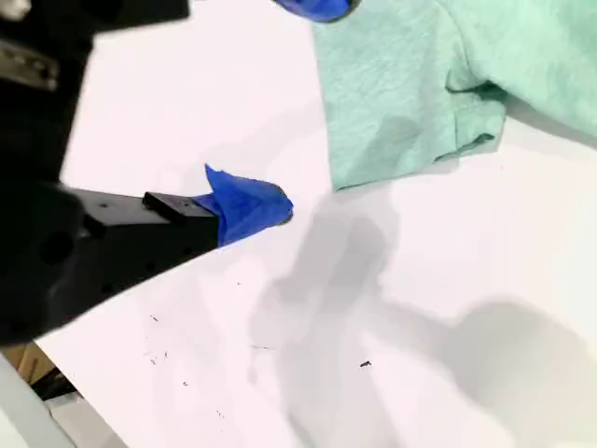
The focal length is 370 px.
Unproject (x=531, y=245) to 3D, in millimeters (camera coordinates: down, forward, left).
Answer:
(4, 96, -61)

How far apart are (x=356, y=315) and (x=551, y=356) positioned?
0.056 metres

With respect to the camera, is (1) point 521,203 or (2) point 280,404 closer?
(1) point 521,203

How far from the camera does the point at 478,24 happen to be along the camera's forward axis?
92mm

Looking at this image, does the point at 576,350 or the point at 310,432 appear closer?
the point at 576,350

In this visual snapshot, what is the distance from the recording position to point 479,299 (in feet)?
0.341

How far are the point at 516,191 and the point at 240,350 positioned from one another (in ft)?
0.399

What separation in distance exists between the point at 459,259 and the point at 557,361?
35 millimetres

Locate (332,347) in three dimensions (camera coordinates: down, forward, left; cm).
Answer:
(4.3, 13.3, -1.1)

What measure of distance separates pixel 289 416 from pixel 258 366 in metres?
0.023

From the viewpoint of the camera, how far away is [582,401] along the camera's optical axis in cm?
9.1

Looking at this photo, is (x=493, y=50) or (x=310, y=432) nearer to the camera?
(x=493, y=50)

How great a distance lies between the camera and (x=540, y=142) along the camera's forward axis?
9.4 centimetres

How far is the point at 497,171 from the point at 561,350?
0.049 metres

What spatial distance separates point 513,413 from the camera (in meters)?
0.100

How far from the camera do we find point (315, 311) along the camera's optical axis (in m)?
0.136

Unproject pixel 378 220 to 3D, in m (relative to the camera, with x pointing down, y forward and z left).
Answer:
(-0.003, 0.121, -0.025)

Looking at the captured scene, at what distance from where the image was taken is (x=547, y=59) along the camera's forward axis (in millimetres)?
86

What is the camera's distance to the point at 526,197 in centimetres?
9.7

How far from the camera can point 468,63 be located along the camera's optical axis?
9.6 cm

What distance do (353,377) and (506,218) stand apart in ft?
0.238
